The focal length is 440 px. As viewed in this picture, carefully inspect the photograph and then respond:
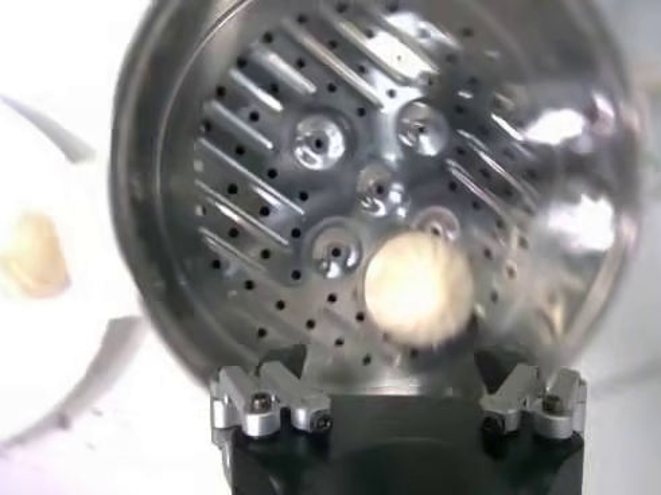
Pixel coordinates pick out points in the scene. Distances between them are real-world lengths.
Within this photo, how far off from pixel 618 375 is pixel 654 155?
0.300 meters

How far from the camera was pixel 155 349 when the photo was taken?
17.66 inches

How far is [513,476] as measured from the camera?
0.387ft

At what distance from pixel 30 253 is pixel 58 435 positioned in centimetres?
17.2

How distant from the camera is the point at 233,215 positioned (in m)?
0.320

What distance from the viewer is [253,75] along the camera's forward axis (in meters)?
0.315

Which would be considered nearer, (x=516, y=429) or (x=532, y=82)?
(x=516, y=429)

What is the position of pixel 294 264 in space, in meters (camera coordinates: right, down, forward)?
(-0.026, 0.012, 0.329)

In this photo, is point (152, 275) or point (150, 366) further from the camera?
point (150, 366)

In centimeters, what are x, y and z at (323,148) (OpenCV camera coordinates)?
(-0.4, -7.3, 32.7)

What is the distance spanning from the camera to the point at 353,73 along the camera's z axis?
12.92 inches

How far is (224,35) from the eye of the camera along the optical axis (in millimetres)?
296

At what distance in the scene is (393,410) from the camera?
0.494 ft

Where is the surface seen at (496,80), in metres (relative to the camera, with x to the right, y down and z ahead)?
(0.128, -0.129, 0.329)

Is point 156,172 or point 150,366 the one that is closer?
point 156,172

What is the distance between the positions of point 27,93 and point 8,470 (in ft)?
1.128

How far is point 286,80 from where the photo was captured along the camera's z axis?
0.320 m

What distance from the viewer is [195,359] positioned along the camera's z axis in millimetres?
287

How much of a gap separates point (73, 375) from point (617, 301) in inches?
24.87

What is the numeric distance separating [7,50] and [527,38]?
1.437 feet

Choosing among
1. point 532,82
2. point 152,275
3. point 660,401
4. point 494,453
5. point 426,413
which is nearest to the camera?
point 494,453

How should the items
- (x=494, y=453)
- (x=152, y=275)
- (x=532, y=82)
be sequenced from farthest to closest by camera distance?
1. (x=532, y=82)
2. (x=152, y=275)
3. (x=494, y=453)

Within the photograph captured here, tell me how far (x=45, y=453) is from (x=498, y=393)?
45.5 cm
